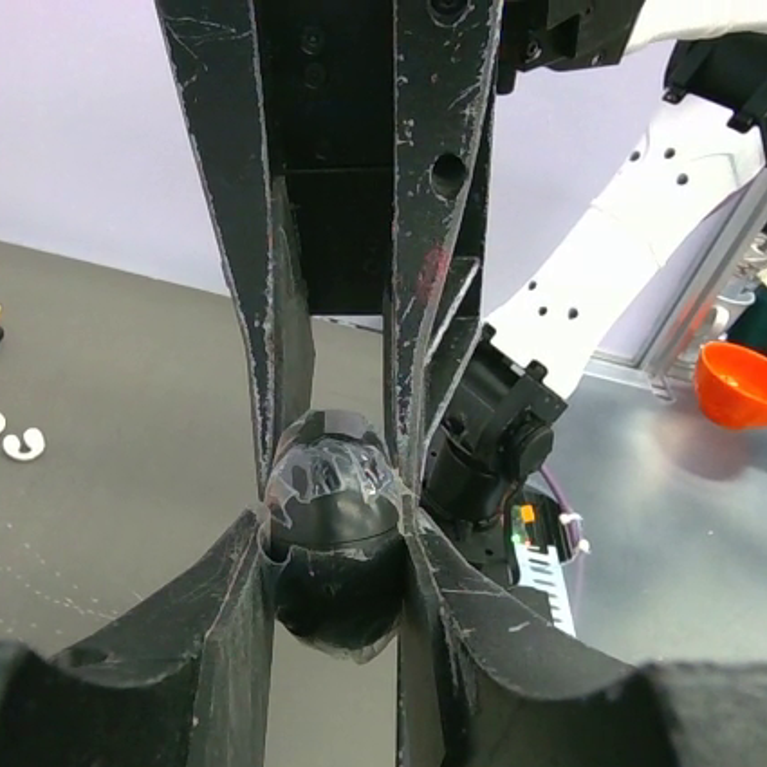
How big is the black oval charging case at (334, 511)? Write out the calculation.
Real size ≈ 4.4 cm
Edges: (334, 410), (334, 654)
Size in the image = 654 − 410 = 244 px
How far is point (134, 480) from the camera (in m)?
0.52
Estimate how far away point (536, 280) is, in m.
0.47
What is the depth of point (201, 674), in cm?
6.7
